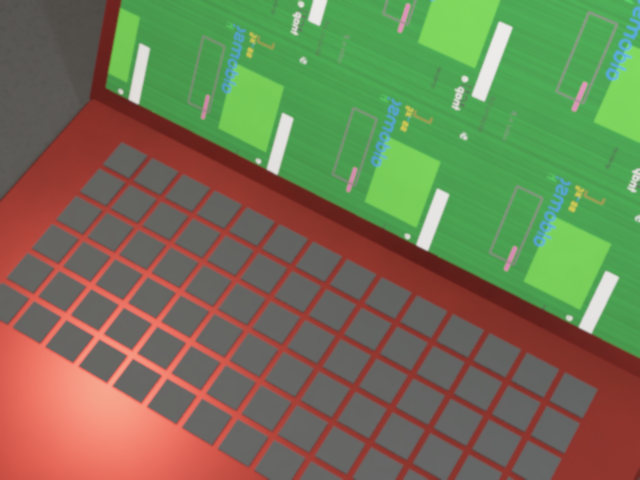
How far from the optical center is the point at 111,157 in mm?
584

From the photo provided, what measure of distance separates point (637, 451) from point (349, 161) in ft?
0.605

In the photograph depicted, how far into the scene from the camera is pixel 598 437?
50.7 cm

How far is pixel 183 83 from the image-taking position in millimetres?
574

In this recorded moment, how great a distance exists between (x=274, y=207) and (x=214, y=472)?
138mm

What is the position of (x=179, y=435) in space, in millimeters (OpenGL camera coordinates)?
(-62, -86, -508)

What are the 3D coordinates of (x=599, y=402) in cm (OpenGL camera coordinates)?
(12.4, -7.2, -51.6)

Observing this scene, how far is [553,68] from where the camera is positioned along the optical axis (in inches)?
19.10

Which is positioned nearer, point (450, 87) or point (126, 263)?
point (450, 87)

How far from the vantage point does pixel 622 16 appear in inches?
18.27

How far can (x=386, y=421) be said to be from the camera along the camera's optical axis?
0.511m

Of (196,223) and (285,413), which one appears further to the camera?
(196,223)

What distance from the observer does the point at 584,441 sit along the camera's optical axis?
1.661 feet

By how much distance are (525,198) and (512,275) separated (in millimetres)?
39

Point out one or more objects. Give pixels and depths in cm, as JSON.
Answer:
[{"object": "laptop", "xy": [333, 248], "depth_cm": 55.7}]

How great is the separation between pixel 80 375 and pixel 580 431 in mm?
224

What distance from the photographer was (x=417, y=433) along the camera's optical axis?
0.507 metres
